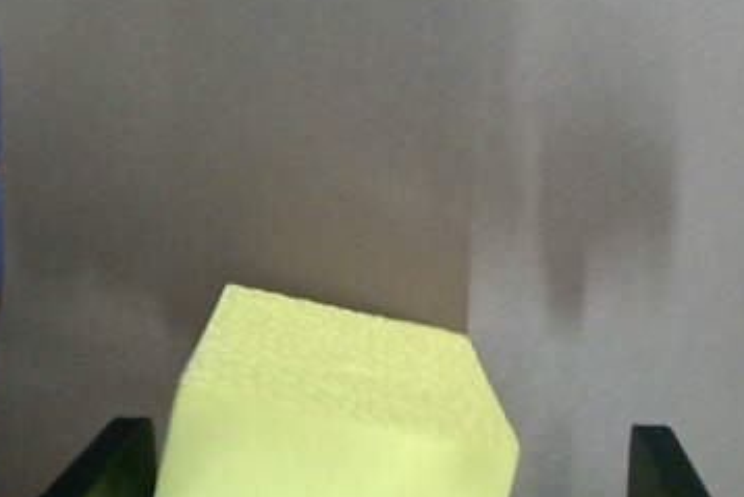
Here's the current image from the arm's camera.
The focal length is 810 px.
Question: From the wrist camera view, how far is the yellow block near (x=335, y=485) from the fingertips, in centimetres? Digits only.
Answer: 3.8

